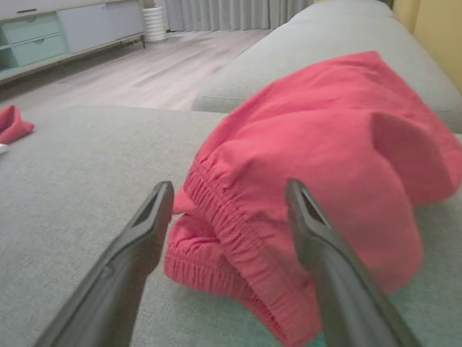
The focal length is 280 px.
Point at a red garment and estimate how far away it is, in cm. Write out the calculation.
Pixel: (336, 129)
Edges: (214, 130), (422, 252)
Size in the image = √((422 - 214)² + (252 - 130)²) = 241 px
Real size ≈ 12.1 cm
Distance from the camera = focal length × real size / size in the image = 280 × 12.1 / 241 = 14.1 cm
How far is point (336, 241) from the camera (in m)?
0.077
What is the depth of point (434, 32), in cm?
86.2
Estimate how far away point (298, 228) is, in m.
0.087
